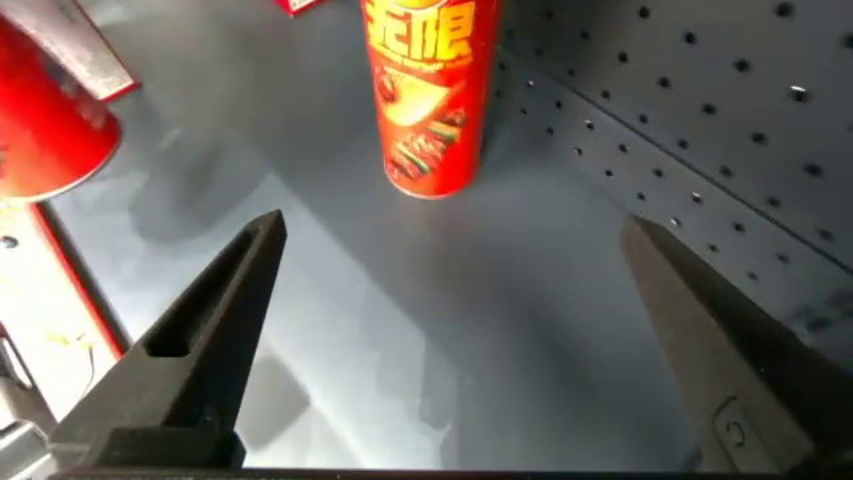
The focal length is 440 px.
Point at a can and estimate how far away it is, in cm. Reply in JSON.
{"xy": [431, 35], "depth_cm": 19.5}
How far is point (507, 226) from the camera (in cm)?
29.0
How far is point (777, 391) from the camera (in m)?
0.068
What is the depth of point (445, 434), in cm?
23.8
